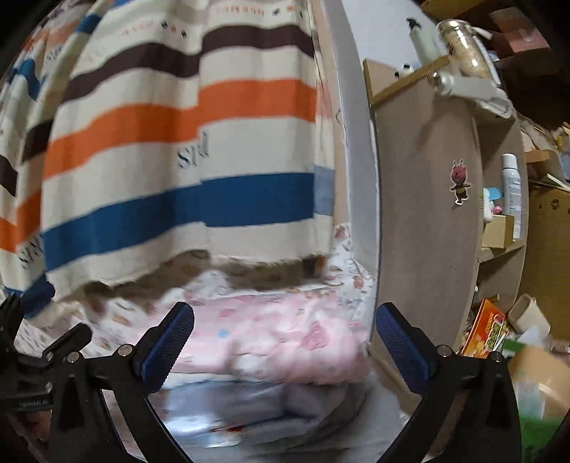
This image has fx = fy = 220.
shallower of the pink sticker seen at (460, 181) and the cabinet seen at (427, 214): The pink sticker.
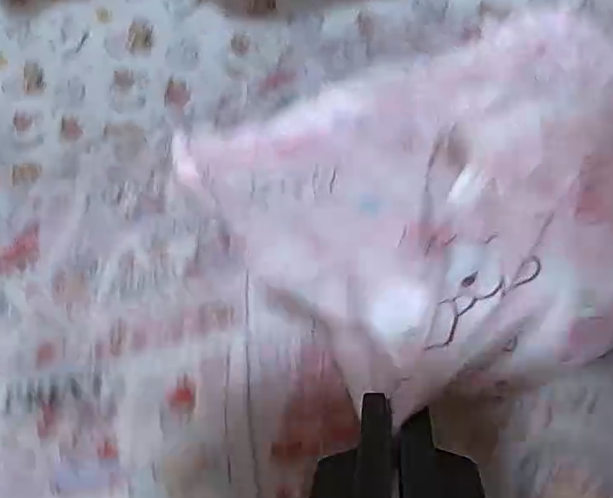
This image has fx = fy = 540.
shallower of the surface at (119, 218) and the pink pants seen at (475, 213): The pink pants seen at (475, 213).
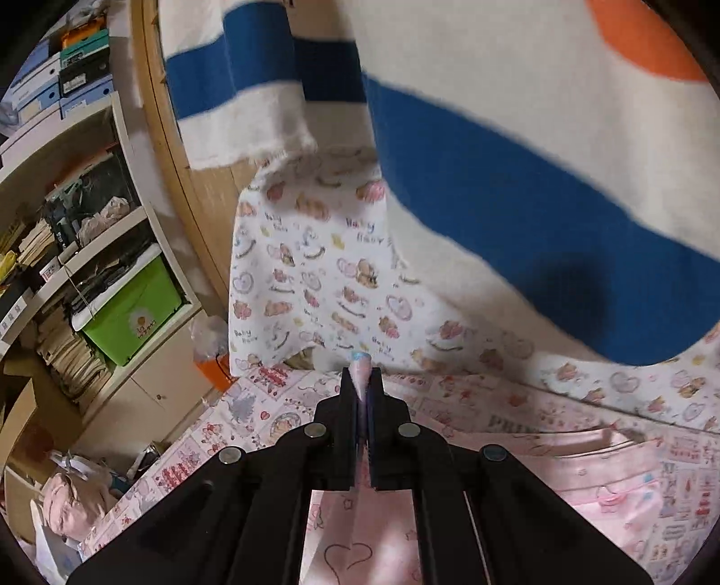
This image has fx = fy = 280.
shallower of the green storage bin seen at (131, 311) and the surface at (175, 381): The green storage bin seen at (131, 311).
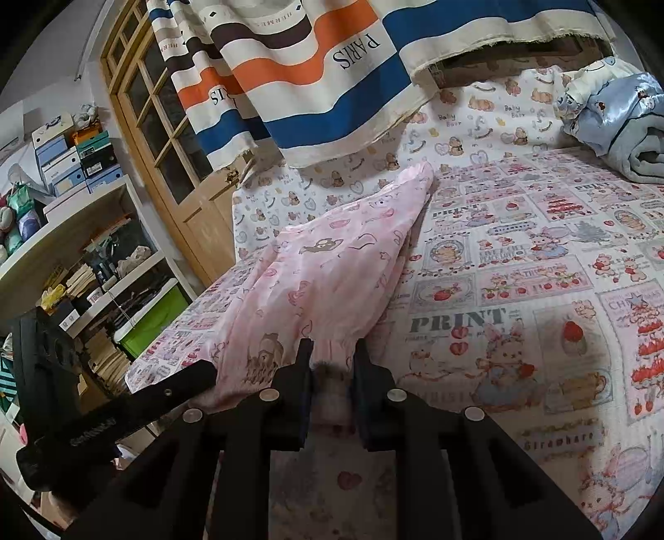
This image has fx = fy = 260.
shallower of the quilted patchwork bed seen at (518, 290) and the surface at (303, 156): The quilted patchwork bed seen at (518, 290).
